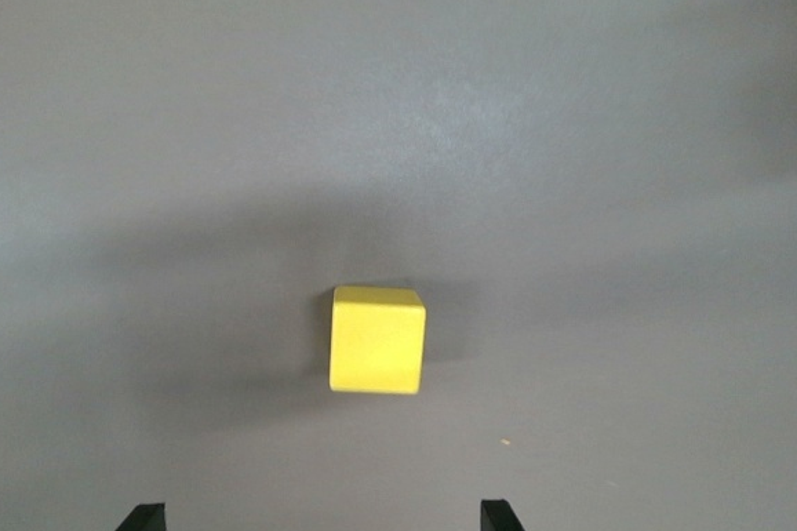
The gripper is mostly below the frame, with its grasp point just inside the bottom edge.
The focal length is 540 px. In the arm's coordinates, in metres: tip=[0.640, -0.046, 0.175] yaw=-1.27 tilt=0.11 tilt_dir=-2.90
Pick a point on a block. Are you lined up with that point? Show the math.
Block: pixel (378, 339)
Going straight down, the gripper lands at: (338, 374)
Error right in the image: about 0.021 m
Error up in the image: about 0.018 m
Image right, in the arm's axes = (cos(yaw), sin(yaw)) = (cos(-1.27), sin(-1.27)) = (0.296, -0.955)
Image up, in the arm's axes = (-sin(yaw), cos(yaw)) = (0.955, 0.296)
Move = error right * image right + error up * image up = 0.021 * (0.296, -0.955) + 0.018 * (0.955, 0.296) = (0.023, -0.015) m
Target = tip + move = (0.640, -0.046) + (0.023, -0.015) = (0.663, -0.061) m
Length of the move = sqrt(0.023^2 + (-0.015)^2) = 0.027 m
Lined up (within 0.02 m)? 0.027 >= 0.02, so no
